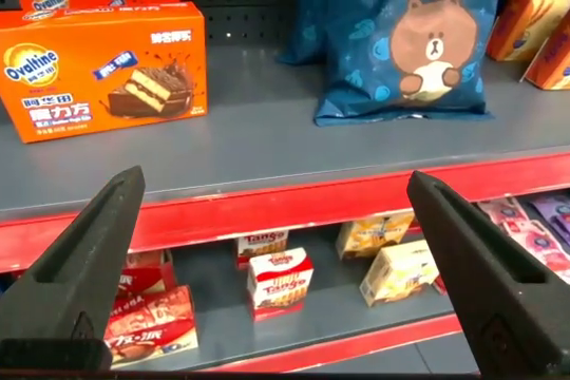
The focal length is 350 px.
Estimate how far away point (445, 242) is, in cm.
9.9
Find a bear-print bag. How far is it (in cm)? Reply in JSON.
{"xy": [404, 43], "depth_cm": 33.1}
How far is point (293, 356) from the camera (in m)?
0.631
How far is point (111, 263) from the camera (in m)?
0.094
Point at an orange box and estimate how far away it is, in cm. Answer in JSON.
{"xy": [97, 70], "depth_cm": 30.6}
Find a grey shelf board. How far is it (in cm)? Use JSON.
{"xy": [253, 147], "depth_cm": 34.4}
